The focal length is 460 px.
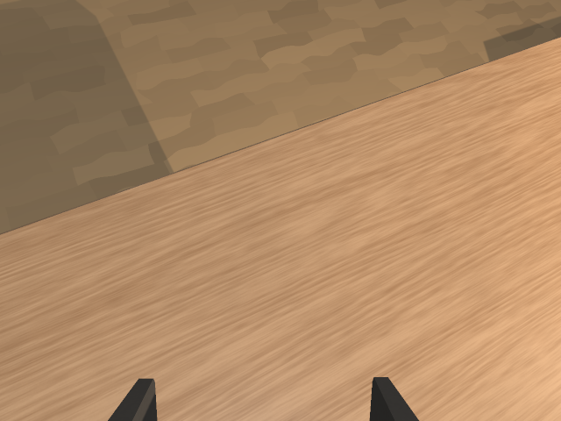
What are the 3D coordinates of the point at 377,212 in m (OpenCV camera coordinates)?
(0.068, 0.002, 0.317)

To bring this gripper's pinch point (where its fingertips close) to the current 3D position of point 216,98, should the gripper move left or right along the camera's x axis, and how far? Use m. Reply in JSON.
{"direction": "left", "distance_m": 0.160}

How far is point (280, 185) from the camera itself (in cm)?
31.4

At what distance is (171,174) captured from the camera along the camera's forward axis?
303mm

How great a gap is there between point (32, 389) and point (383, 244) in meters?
0.221

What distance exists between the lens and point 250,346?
0.263 metres

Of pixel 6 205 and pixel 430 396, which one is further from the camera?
pixel 6 205

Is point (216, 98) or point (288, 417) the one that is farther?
point (216, 98)

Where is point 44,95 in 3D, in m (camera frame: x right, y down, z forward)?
(-0.569, -0.277, 1.095)

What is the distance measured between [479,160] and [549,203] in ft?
0.198

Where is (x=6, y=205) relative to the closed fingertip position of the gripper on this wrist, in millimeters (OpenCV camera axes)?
(-574, -61, 842)

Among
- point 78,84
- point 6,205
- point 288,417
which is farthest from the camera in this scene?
point 78,84

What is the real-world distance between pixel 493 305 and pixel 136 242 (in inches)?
9.21

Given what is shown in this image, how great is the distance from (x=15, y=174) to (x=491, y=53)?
4.569 ft

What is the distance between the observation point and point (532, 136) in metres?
0.376

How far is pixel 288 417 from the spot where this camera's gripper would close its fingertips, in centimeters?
14.6

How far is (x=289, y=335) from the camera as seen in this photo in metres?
0.269

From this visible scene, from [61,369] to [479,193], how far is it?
29.9 cm

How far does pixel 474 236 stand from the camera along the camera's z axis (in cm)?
32.2

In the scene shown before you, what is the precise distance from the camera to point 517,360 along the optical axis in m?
0.287

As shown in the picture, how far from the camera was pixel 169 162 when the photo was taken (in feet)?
3.518

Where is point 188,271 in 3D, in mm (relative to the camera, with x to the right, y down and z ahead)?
(-56, 37, 276)

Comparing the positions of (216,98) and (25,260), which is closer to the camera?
(25,260)

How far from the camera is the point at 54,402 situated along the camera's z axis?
23.4cm

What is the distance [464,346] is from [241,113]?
972mm

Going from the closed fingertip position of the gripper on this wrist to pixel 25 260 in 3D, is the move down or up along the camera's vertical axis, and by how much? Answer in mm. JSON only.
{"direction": "up", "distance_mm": 21}

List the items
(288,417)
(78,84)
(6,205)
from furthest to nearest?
(78,84) > (6,205) > (288,417)
